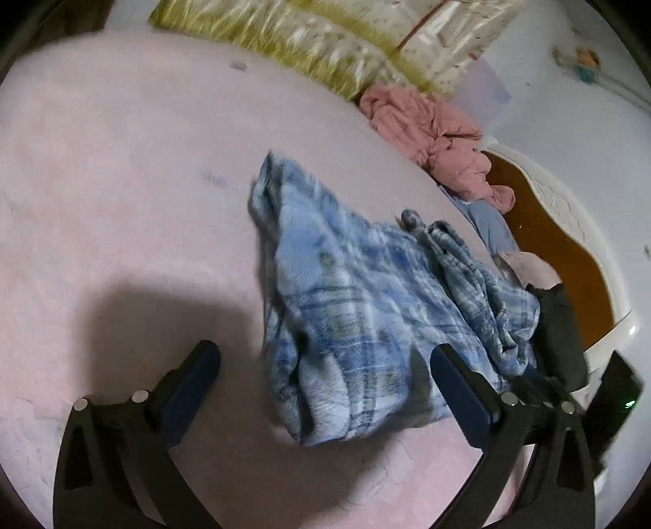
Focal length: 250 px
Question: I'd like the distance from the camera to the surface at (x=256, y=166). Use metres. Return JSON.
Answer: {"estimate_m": 0.222}

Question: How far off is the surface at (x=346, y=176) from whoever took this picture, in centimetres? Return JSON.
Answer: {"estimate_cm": 34.5}

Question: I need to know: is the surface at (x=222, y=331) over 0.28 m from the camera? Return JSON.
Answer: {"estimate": false}

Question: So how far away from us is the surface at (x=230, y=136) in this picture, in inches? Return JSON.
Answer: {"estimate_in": 9.1}

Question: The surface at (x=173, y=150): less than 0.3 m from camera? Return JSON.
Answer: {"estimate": true}

